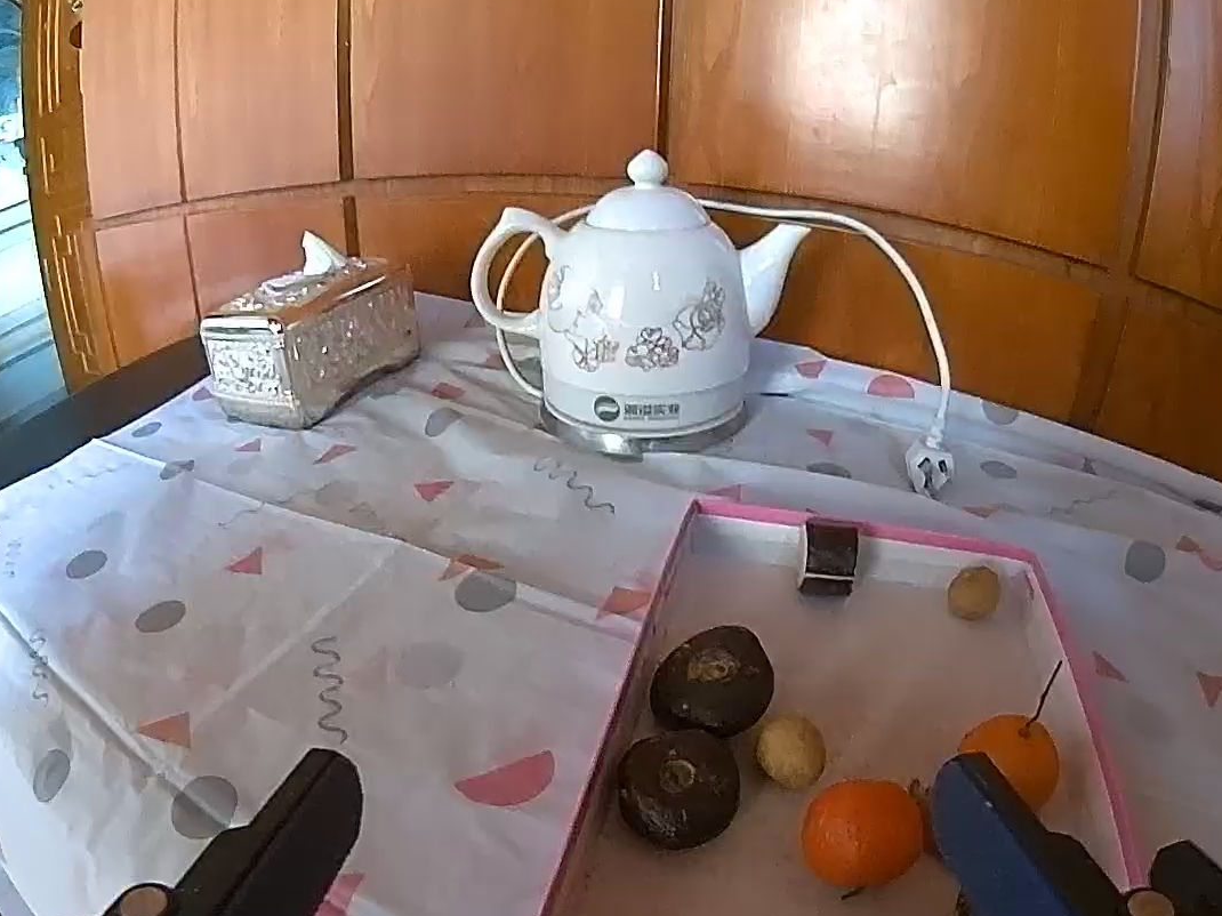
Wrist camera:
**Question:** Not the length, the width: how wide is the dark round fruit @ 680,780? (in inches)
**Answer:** 1.6

